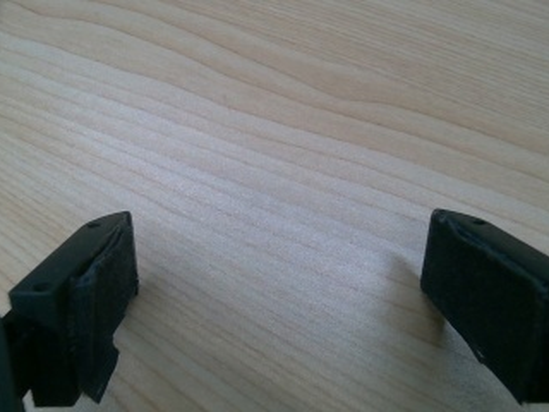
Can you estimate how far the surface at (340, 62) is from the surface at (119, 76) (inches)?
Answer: About 3.4 in
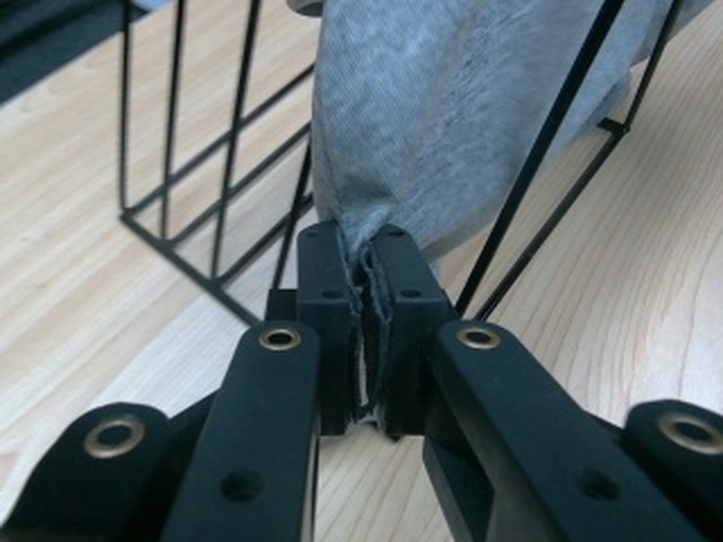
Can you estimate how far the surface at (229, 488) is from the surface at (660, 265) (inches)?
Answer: About 8.6 in
